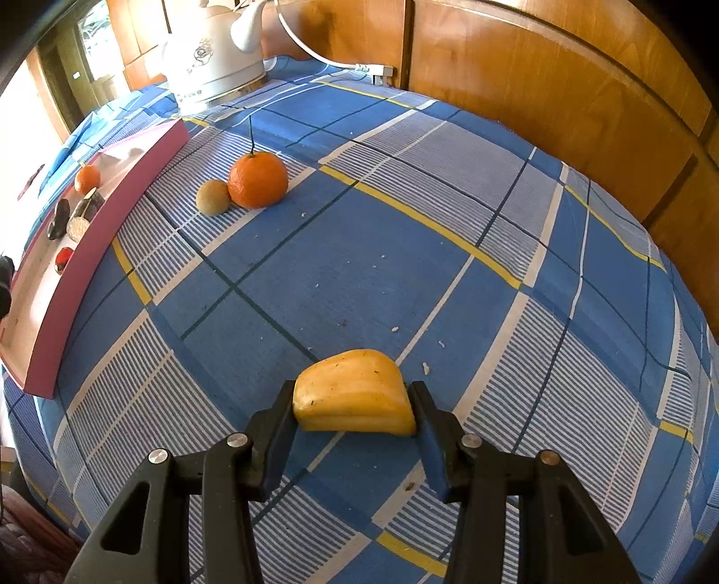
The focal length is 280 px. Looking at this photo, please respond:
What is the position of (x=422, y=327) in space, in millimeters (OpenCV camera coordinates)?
(35, 7, 137)

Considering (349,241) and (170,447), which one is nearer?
(170,447)

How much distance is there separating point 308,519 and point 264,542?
0.085 ft

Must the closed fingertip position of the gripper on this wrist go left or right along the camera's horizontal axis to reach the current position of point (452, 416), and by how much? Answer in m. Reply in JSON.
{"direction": "right", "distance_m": 0.035}

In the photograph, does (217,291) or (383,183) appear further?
(383,183)

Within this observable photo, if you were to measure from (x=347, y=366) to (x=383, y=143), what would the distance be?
7.77 inches

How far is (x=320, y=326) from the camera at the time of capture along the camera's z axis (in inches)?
5.39

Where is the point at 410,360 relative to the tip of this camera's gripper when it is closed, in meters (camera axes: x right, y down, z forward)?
(0.026, -0.014, 0.001)

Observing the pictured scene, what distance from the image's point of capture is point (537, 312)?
13.9cm

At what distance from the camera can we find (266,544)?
0.089 meters

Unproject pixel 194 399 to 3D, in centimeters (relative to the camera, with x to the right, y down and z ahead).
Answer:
(-8.0, 4.3, 11.8)

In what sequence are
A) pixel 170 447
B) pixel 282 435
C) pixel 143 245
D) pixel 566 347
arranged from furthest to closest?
1. pixel 143 245
2. pixel 566 347
3. pixel 170 447
4. pixel 282 435

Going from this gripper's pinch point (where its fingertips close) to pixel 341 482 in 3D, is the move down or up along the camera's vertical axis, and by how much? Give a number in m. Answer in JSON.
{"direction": "down", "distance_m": 0.038}

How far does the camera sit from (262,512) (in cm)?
9.7

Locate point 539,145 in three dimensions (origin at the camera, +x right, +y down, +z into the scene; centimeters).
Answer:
(23.2, -21.0, 23.8)

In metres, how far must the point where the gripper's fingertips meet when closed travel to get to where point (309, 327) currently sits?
0.038

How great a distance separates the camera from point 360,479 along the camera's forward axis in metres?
0.106

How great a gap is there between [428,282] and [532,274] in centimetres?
7.4

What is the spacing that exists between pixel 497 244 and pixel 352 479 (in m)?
0.161

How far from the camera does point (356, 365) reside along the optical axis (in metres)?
0.100

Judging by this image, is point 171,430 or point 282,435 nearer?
point 282,435

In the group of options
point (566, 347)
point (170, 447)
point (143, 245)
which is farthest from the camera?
point (143, 245)

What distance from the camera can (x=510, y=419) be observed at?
116 mm

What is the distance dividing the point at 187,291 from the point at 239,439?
108mm

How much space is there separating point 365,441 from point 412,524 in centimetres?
4.7

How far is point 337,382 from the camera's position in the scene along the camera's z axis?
96 millimetres

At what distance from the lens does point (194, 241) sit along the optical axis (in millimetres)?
160
